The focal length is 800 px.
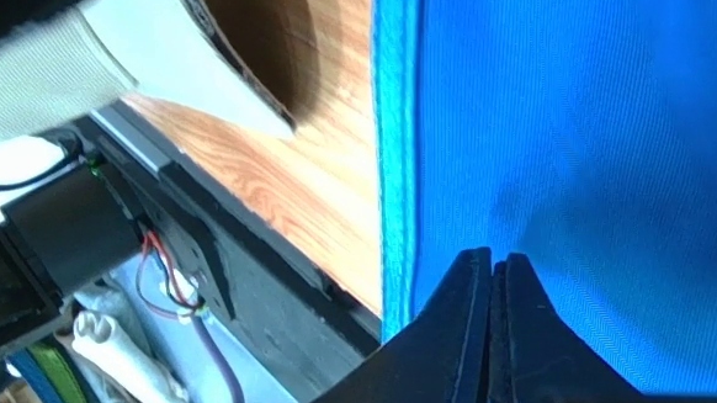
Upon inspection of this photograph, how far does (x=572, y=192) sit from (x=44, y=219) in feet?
1.249

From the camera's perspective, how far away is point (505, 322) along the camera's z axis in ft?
0.340

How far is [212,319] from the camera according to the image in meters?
0.497

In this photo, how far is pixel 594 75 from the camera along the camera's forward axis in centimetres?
12.2

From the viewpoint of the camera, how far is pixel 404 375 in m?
0.087

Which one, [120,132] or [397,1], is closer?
[397,1]

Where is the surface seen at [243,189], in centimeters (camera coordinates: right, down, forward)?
(-4.6, -0.5, 34.2)

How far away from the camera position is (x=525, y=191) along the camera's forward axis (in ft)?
0.474

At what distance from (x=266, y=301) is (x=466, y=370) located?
309 millimetres

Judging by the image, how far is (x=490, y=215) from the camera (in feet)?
0.507

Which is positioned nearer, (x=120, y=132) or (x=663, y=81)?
(x=663, y=81)

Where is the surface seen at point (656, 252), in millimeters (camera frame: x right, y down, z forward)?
(51, 9, 130)

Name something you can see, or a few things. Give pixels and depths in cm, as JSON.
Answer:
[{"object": "blue cloth", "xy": [637, 11], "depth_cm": 11.0}]

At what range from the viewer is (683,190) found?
4.70 inches

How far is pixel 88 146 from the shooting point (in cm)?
49.2

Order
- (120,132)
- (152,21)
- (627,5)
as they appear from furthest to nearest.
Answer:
(120,132), (152,21), (627,5)

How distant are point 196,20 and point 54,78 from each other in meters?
0.119

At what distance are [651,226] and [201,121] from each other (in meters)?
0.238
